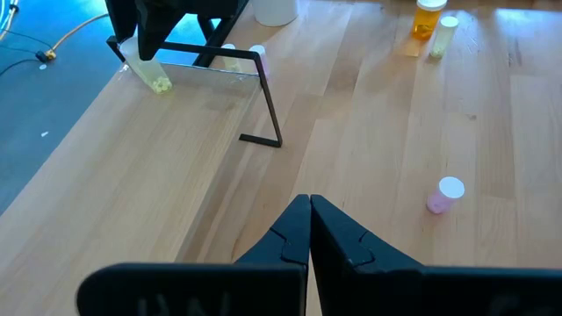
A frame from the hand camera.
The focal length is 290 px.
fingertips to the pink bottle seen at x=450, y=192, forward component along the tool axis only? 18.6 centimeters
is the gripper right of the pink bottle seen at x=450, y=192 no
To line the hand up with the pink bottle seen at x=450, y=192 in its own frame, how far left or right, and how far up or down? right by 17.3 centimeters / down by 8.5 centimeters
